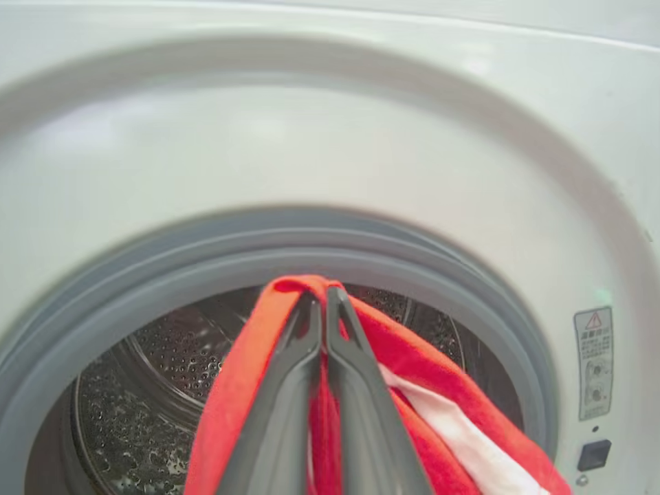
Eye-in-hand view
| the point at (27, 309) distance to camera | 0.113 m |
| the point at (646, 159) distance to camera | 0.140 m |
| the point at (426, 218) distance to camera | 0.139 m |
